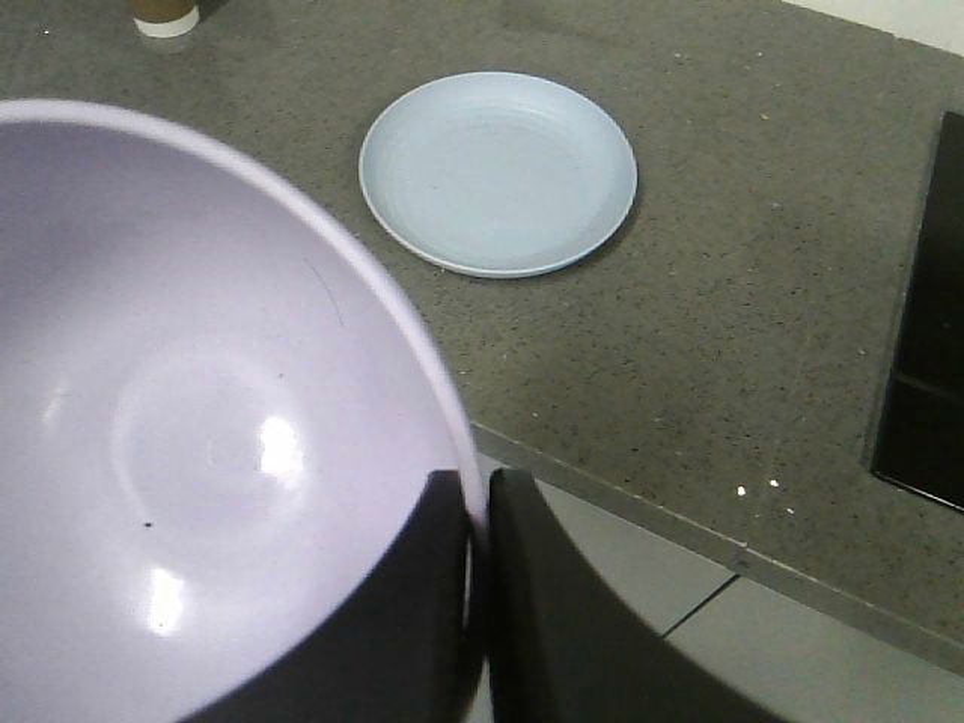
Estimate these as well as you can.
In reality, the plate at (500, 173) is 22.1 centimetres wide.
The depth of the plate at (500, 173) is 62.6 centimetres.
